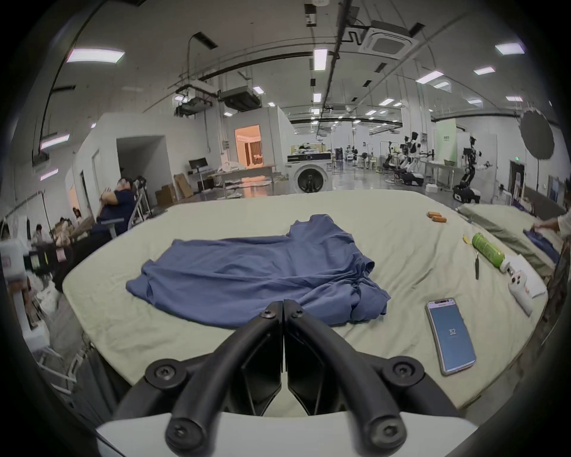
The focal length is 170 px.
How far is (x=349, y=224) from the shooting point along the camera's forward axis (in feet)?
1.97

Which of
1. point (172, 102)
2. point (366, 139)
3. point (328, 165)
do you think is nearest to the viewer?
point (328, 165)

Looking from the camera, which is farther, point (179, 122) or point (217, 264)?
point (179, 122)

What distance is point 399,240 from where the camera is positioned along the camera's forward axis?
0.45m

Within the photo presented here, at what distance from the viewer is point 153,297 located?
0.31 metres

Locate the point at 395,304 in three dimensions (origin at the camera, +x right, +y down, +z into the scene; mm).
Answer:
(210, 145, 257)

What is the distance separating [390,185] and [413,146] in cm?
137.7

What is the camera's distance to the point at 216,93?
4749mm

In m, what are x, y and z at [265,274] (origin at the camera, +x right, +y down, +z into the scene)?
(-0.048, 0.108, 0.390)

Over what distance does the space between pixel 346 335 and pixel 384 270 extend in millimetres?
199

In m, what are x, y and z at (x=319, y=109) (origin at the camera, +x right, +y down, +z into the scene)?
(1.675, -5.914, 6.944)

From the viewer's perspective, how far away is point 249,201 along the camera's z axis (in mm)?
1067

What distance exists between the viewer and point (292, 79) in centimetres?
611.8

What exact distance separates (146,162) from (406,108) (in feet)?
33.56

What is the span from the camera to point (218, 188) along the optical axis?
20.274 ft

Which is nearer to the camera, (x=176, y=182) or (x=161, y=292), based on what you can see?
(x=161, y=292)

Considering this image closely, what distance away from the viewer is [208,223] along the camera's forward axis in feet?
2.55

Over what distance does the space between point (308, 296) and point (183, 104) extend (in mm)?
7290

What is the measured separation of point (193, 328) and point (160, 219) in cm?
102.9

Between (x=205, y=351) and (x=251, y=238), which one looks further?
(x=251, y=238)

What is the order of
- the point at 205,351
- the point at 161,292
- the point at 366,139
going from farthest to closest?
the point at 366,139 → the point at 161,292 → the point at 205,351

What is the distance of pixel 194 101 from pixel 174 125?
44.71 inches

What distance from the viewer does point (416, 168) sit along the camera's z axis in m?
3.82
